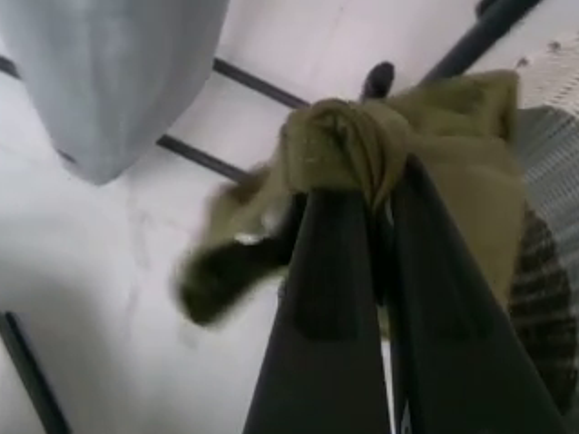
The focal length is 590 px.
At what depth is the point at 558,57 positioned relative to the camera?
1.734ft

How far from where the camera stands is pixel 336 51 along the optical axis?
0.94 metres

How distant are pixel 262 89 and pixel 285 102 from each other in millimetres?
41

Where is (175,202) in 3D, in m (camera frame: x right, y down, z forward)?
(-0.160, -0.022, 0.844)

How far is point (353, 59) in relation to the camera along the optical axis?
949 mm

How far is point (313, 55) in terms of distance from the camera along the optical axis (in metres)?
0.93

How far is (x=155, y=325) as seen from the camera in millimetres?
809

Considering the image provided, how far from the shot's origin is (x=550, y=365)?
0.77 m

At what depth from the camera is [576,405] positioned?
71.6 centimetres

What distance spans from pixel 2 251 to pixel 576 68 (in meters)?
0.72

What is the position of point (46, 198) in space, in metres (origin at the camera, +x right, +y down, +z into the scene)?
(-0.326, -0.026, 0.809)

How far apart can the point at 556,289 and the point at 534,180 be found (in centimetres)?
15.2

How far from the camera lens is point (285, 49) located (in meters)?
0.93

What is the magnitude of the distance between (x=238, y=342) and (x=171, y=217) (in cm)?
19.7

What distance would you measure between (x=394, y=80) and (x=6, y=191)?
60.3cm

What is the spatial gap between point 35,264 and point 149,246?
0.479 ft

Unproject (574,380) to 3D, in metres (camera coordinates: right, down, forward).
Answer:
(0.357, 0.204, 0.733)

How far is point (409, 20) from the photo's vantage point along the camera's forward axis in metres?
0.99
